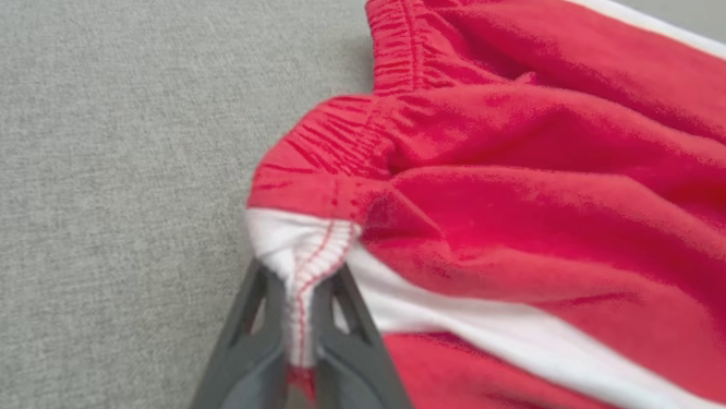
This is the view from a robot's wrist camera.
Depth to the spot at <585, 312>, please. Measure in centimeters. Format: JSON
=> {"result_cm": 12.5}
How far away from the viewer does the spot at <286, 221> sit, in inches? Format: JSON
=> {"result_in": 3.8}
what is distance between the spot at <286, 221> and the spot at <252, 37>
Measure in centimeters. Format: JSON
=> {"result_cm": 15.3}
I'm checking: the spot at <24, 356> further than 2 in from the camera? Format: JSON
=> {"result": true}
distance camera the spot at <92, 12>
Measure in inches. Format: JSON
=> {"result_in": 8.6}
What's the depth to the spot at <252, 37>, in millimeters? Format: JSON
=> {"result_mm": 227}
